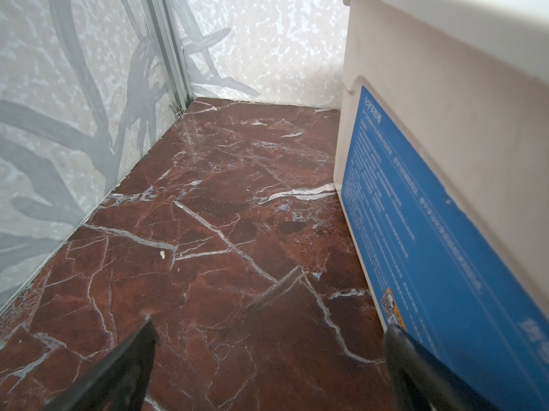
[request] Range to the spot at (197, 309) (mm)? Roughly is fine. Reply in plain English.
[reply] The distance between the camera and the spot at (197, 309) comes out to 179 mm.
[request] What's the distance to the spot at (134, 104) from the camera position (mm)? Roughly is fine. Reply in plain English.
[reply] The spot at (134, 104) sits 357 mm from the camera.
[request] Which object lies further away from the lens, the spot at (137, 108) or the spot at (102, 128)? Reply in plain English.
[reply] Given the spot at (137, 108) and the spot at (102, 128), the farther one from the lens is the spot at (137, 108).
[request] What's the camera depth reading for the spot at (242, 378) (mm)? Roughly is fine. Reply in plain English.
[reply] The depth of the spot at (242, 378) is 151 mm.
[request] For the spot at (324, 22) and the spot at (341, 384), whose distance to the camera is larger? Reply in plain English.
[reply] Checking the spot at (324, 22) against the spot at (341, 384), the farther from the camera turns out to be the spot at (324, 22).
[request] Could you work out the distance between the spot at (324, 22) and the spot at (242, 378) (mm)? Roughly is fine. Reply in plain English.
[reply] The vector from the spot at (324, 22) to the spot at (242, 378) has a length of 413 mm.
